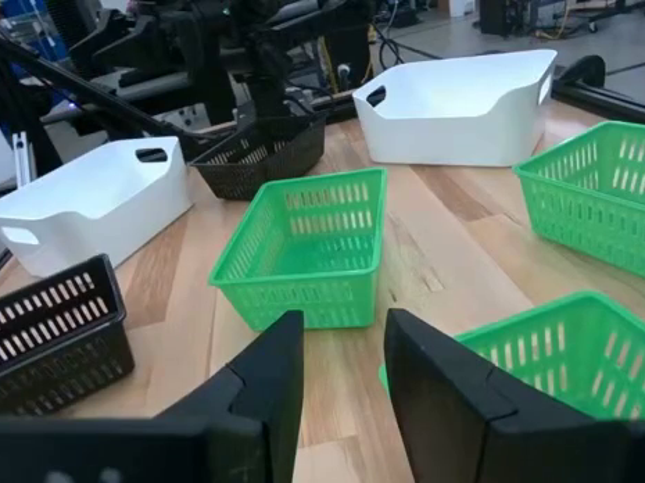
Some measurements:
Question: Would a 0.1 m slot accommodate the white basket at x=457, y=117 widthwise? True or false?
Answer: False

